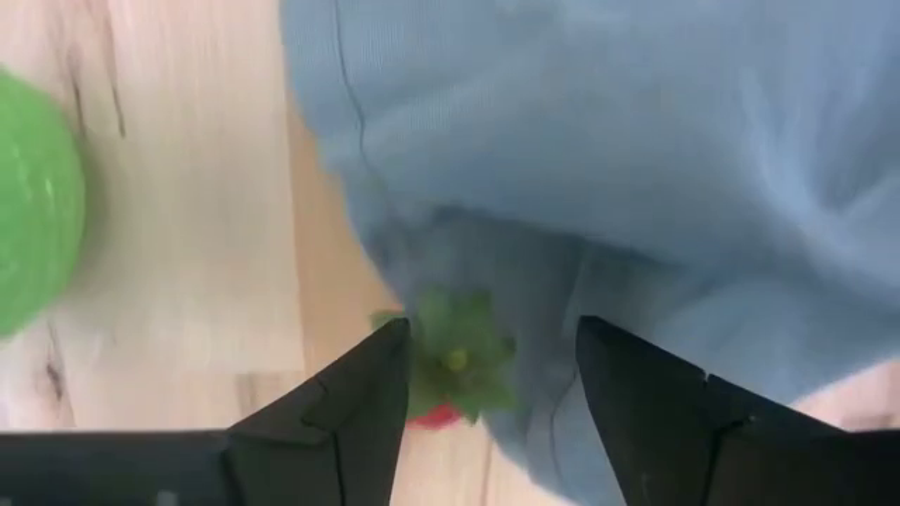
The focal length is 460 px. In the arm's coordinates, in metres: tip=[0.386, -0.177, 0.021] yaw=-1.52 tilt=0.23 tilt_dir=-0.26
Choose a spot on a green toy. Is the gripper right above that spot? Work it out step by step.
Green toy: pixel (42, 183)
Going straight down, the gripper lands at: (486, 316)
Gap right in the picture ≈ -0.101 m
Gap up in the picture ≈ 0.034 m
Picture right, in the arm's axes = (cos(yaw), sin(yaw)) = (cos(-1.52), sin(-1.52)) = (0.051, -0.999)
Picture up, in the arm's axes = (-sin(yaw), cos(yaw)) = (0.999, 0.051)
Move = gap right · picture right + gap up · picture up = -0.101 · (0.051, -0.999) + 0.034 · (0.999, 0.051) = (0.029, 0.103) m
Target = tip + move = (0.386, -0.177) + (0.029, 0.103) = (0.415, -0.074) m
Length of the move = √(0.029² + 0.103²) = 0.107 m
Lined up (within 0.02 m)? 0.107 ≥ 0.02, so no
